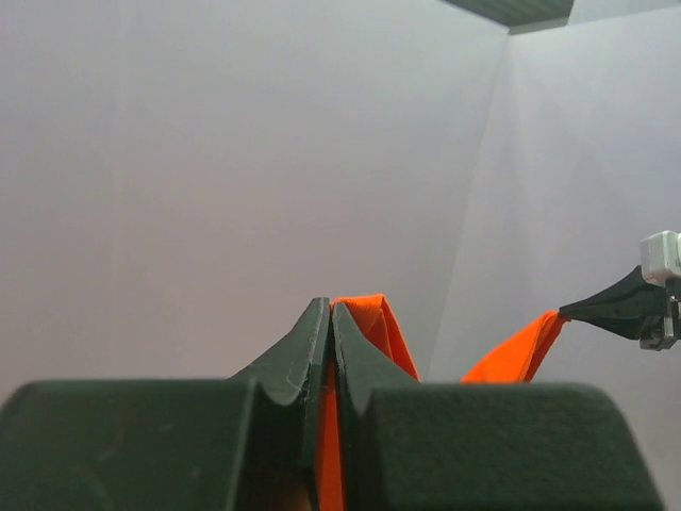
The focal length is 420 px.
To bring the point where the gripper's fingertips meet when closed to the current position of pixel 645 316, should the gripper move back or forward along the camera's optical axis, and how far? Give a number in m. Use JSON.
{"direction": "forward", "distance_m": 0.246}

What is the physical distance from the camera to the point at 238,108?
0.741 meters

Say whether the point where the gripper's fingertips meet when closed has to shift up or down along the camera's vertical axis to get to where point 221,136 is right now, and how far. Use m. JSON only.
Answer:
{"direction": "up", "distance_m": 0.236}

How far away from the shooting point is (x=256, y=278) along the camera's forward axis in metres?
0.852

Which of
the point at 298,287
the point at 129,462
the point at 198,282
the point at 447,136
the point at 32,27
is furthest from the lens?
the point at 447,136

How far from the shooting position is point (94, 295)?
705mm

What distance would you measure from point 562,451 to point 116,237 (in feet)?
2.528

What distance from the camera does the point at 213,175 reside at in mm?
751

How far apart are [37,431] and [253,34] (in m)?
0.808

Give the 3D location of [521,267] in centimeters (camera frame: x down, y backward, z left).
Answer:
(1.9, -95.8, -43.8)

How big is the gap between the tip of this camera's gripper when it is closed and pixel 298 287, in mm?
763

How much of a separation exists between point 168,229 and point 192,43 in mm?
313

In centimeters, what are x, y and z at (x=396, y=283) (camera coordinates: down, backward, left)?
(6.1, -104.9, -16.1)

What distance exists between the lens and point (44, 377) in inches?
27.56

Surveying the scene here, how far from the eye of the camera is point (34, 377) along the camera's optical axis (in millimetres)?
692

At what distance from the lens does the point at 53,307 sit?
678mm

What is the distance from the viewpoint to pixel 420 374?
3.925 ft

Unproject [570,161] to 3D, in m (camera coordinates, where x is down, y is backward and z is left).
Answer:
(-0.204, -0.861, -0.497)

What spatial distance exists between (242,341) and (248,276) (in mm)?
143

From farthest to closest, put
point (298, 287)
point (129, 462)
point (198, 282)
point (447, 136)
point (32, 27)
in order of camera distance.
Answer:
1. point (447, 136)
2. point (298, 287)
3. point (198, 282)
4. point (32, 27)
5. point (129, 462)

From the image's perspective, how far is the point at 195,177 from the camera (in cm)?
73.7

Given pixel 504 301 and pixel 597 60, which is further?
pixel 504 301

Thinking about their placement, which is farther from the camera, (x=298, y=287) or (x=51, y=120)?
(x=298, y=287)

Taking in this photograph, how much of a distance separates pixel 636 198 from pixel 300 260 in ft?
2.143

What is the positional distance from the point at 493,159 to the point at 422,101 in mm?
236

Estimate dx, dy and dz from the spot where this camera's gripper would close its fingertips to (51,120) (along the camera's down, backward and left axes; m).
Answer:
(-0.223, -0.462, 0.415)

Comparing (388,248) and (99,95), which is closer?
(99,95)
